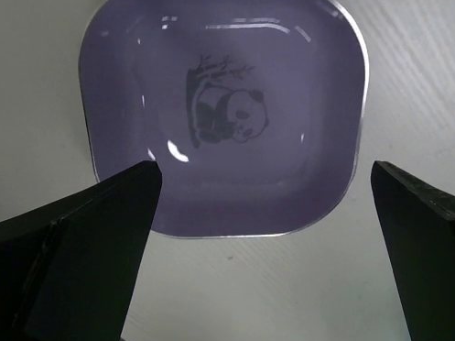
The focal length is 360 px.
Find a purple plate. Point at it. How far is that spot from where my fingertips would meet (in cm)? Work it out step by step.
Where the fingertips would meet: pixel (264, 169), depth ≈ 14.9 cm
Purple plate: pixel (227, 81), depth ≈ 21.1 cm
Ahead = object depth - fingertip depth = 21.1 - 14.9 = 6.2 cm
Right of the fingertips ≈ -2.4 cm
Down from the fingertips ≈ -4.5 cm
Total distance = √(ahead² + right² + down²) = √(6.2² + (-2.4)² + (-4.5)²) = 8.0 cm
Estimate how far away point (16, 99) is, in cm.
20.7
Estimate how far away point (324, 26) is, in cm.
18.8
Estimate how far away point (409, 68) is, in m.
0.224
